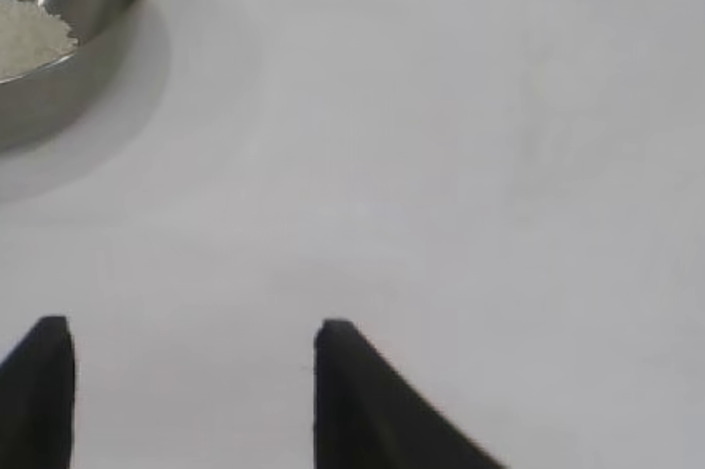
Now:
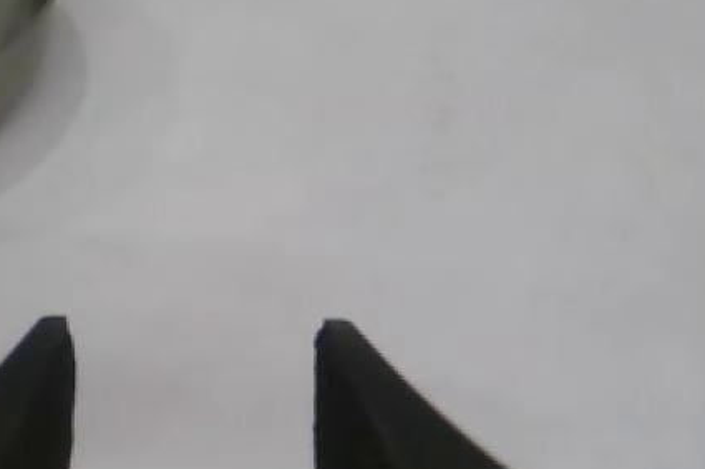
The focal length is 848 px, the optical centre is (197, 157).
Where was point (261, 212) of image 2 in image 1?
[332, 224]
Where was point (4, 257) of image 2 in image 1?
[74, 242]
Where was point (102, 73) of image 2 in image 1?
[184, 70]
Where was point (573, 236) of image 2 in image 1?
[656, 281]
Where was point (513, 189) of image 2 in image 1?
[597, 227]
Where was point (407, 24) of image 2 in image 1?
[499, 46]
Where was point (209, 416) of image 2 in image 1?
[263, 423]
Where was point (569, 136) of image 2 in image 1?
[662, 178]
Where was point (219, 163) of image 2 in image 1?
[294, 170]
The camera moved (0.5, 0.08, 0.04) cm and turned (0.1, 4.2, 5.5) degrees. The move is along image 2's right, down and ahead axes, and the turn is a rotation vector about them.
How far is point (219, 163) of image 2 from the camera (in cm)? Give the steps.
In image 1: (294, 170)
Lens distortion: small
Corrected for the turn = (294, 170) rotated by (-0.1, -4.2, -5.5) degrees = (232, 165)
Disparity in x = 232 - 219 = 13 px
Pixels from centre = 232 - 197 = 35 px
Depth = (focal length * move right - pixels from centre * move ahead) / disparity = (848 * 0.5 - 35 * 0.04) / 13 = (424 - 1.4) / 13 = 422.6 / 13 = 32.5 cm
